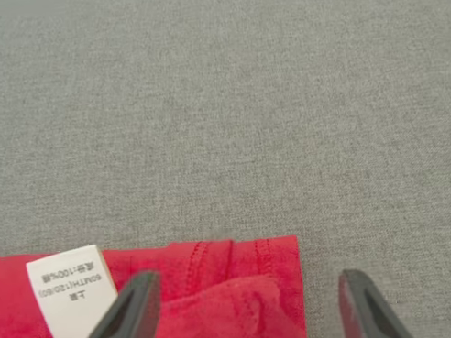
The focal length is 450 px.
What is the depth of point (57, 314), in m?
0.150
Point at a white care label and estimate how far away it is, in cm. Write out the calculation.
Pixel: (71, 281)
Edge pixels: (40, 307), (111, 280)
Size in pixels = √((111 - 40)² + (307 - 280)²) = 76 px
True size ≈ 2.5 cm
Distance from the camera = focal length · true size / size in pixels = 450 · 2.5 / 76 = 14.8 cm
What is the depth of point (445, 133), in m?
0.213
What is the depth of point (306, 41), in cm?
26.0
